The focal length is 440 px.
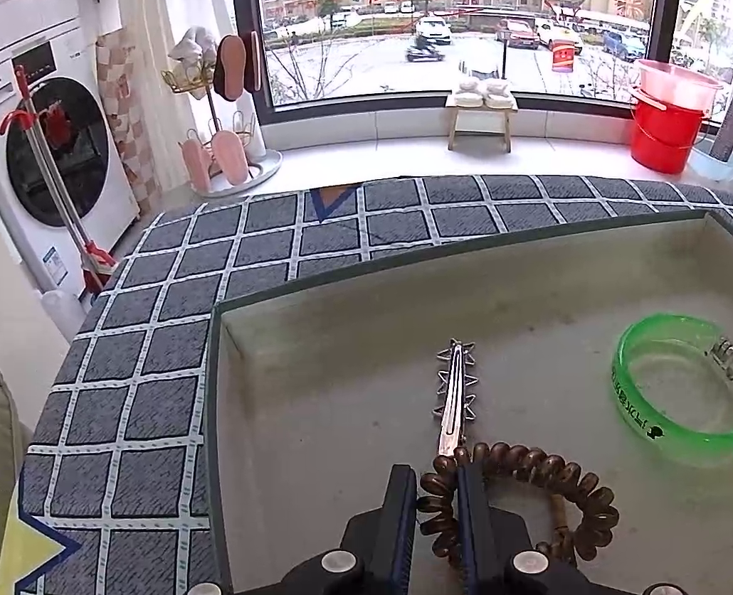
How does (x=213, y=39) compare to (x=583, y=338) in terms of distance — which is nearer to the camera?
(x=583, y=338)

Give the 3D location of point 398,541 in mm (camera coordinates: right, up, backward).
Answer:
(5, -48, -77)

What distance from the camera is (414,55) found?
1.676 metres

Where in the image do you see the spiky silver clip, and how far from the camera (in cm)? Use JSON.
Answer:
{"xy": [455, 398], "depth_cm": 16.7}

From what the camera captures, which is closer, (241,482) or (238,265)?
(241,482)

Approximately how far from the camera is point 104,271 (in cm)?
101.1

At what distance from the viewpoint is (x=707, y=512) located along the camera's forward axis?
11.3cm

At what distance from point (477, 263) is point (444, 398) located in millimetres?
68

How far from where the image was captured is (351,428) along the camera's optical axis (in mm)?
169

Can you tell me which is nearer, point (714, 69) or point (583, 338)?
point (583, 338)

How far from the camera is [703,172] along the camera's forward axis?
4.809 feet

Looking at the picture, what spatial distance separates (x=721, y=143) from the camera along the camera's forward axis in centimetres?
141.7

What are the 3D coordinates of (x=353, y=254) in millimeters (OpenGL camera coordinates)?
(-8, 25, -261)

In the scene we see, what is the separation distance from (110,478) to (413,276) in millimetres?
170

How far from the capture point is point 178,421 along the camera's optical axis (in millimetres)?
186

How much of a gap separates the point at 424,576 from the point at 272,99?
79.59 inches

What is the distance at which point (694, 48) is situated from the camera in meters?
1.362

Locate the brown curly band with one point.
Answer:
[529,505]

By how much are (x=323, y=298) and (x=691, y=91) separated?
1.834 metres
